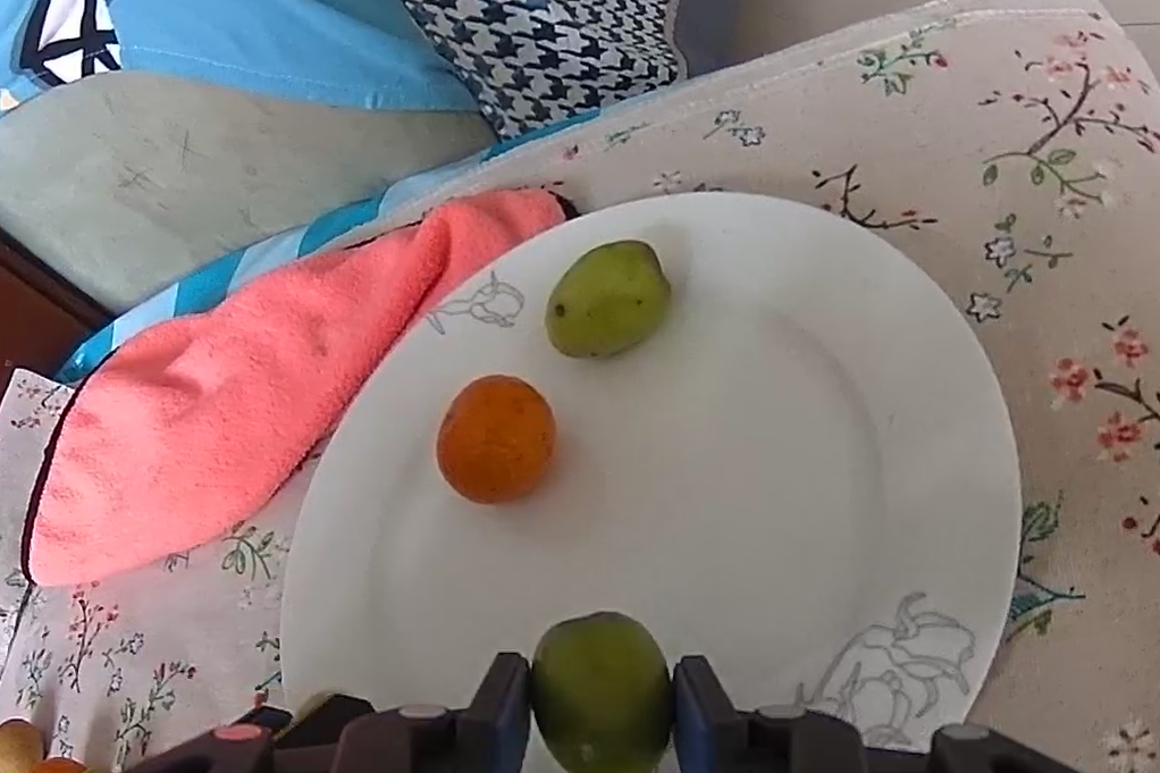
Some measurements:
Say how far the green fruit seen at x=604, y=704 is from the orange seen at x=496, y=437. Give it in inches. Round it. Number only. 4
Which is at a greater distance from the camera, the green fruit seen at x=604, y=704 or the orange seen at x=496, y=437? orange
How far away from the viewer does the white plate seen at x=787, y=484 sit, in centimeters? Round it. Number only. 20
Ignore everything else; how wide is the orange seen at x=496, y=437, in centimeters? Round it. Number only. 3
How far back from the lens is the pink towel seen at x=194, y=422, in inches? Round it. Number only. 12
